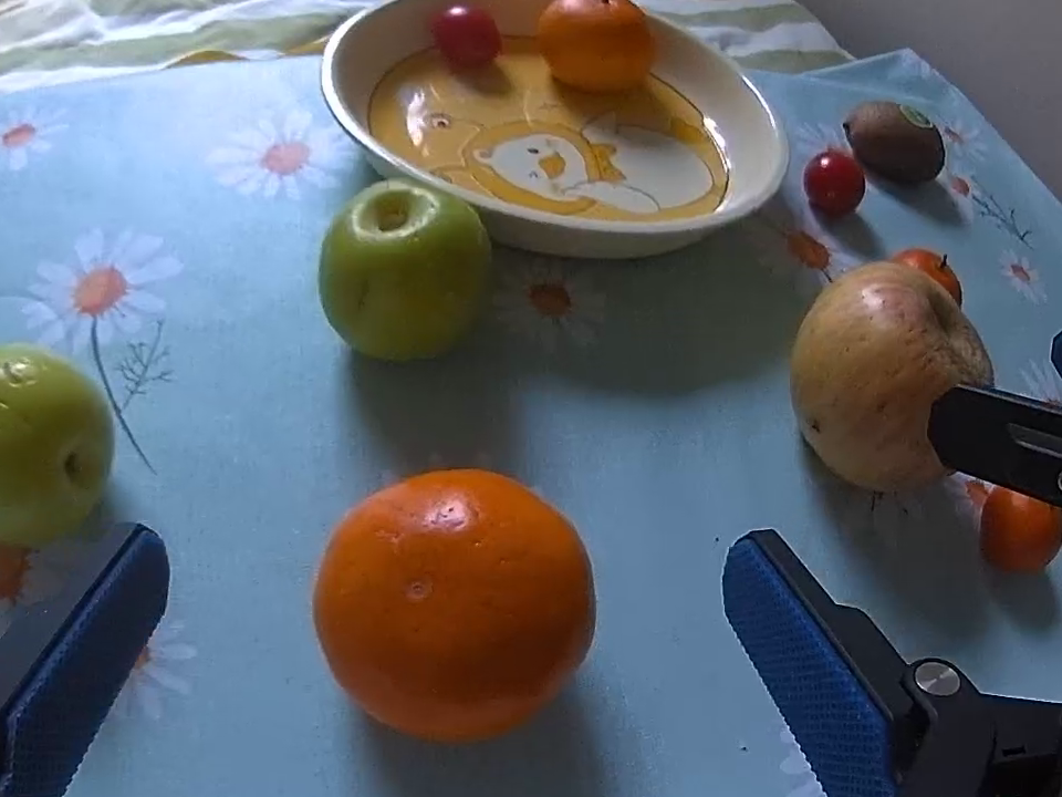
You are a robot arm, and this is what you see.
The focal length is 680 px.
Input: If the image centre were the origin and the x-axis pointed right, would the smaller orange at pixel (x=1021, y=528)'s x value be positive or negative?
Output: positive
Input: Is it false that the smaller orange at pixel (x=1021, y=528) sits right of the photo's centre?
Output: no
